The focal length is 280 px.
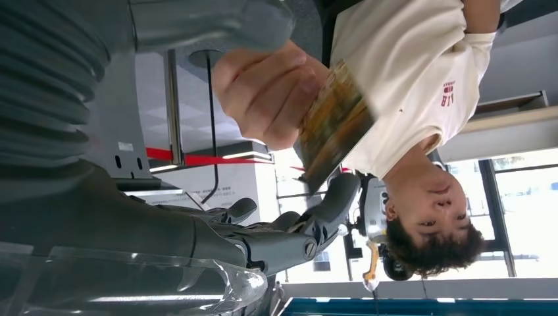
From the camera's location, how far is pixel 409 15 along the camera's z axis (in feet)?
2.098

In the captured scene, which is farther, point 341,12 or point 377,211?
point 377,211

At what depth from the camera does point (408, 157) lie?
0.670 m

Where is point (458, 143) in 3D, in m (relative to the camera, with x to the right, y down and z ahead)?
(1.531, -0.157, 2.381)

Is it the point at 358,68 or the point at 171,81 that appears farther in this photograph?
the point at 171,81

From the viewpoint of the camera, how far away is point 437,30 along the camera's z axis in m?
0.649

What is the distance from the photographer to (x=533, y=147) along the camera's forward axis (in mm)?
2168

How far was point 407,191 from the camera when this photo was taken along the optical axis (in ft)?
2.116

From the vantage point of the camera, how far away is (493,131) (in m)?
2.274

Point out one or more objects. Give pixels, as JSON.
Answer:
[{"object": "room key", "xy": [333, 124]}]

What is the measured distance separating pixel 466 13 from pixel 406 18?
0.531 ft

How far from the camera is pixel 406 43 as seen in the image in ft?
2.095

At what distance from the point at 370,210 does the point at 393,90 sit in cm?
117.1

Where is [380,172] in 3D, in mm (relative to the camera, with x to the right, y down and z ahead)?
(254, 26, 703)

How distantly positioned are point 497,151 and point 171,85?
248.1 cm

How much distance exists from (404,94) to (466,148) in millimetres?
2151

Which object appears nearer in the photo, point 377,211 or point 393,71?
point 393,71

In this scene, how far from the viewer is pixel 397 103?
2.087 feet
